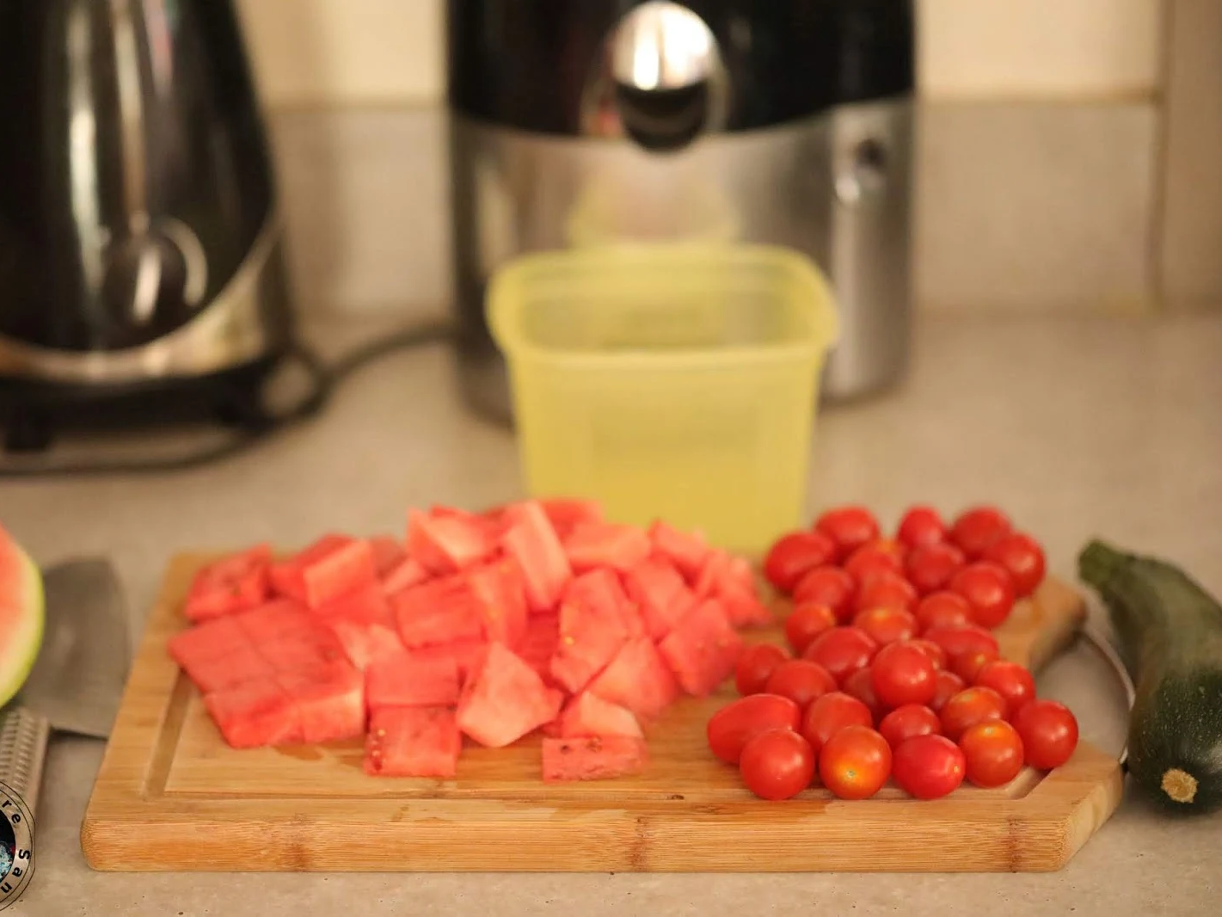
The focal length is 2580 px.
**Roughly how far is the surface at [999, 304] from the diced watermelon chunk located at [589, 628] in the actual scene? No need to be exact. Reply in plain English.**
444 mm

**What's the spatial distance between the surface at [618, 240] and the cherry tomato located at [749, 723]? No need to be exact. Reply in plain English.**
That's roughly 294 mm.

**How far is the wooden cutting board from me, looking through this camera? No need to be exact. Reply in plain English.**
The depth is 791 mm.

